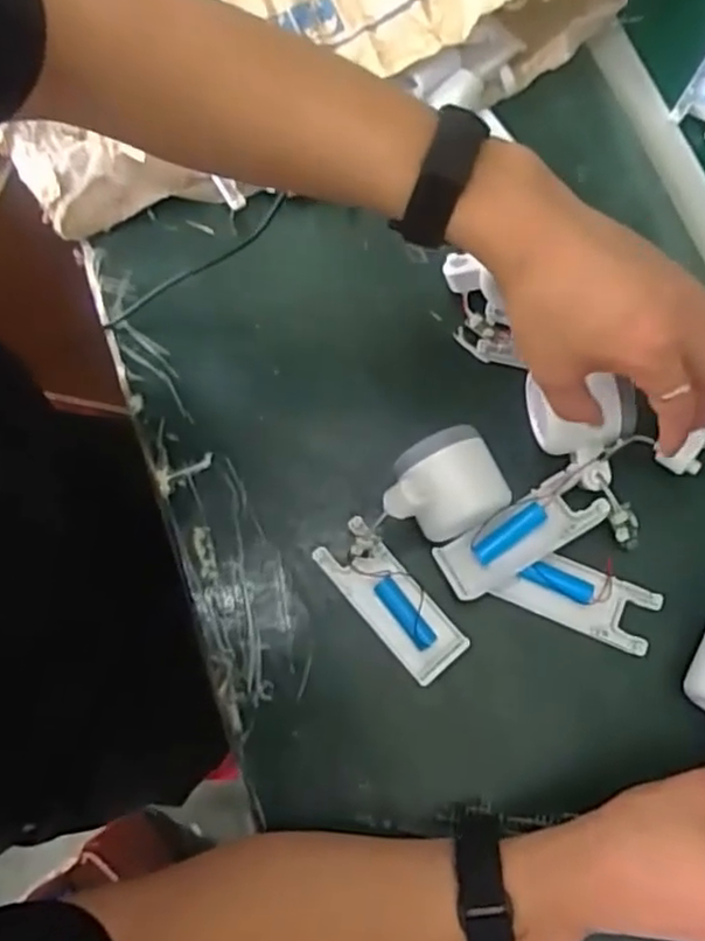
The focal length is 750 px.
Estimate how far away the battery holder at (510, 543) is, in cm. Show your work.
Opposite edges: (452, 589), (602, 497)
Real span ≈ 10.6 cm
Apparent span = √((602 - 452)² + (589 - 497)²) = 176 px
Distance = focal length · real span / apparent span = 750 · 10.6 / 176 = 45.2 cm
